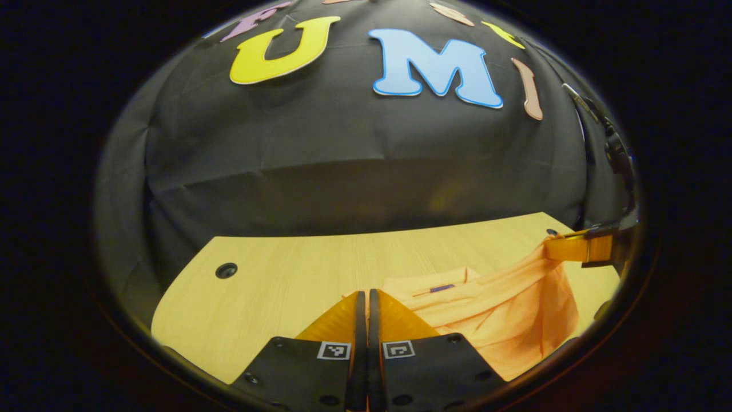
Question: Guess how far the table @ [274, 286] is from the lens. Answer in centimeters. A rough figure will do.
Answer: 27 centimeters

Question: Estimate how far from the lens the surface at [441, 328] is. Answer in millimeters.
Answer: 161 millimeters

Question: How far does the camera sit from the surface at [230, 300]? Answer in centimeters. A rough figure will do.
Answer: 22 centimeters

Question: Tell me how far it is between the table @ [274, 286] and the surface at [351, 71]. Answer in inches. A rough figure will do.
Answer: 23 inches

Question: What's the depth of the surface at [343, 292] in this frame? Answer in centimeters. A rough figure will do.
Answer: 26 centimeters

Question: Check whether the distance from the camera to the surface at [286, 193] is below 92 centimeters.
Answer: yes

